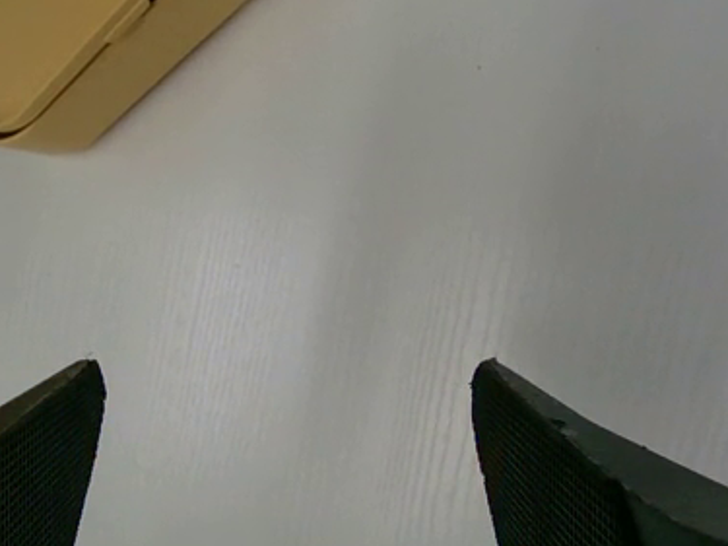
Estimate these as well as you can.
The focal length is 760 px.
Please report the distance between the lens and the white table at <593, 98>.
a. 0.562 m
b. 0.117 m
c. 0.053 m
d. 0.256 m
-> d
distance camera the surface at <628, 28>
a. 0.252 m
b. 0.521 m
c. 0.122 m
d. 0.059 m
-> a
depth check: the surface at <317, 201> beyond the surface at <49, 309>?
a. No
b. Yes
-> a
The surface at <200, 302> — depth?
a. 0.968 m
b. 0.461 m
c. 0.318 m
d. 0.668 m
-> c
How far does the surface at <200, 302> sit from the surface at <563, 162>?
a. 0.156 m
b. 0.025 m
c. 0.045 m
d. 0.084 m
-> a
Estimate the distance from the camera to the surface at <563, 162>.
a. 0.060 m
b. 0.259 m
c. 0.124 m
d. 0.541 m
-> b
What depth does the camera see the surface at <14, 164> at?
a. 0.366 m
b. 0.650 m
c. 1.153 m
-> a
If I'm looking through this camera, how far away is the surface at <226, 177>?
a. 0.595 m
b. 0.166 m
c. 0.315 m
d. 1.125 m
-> c
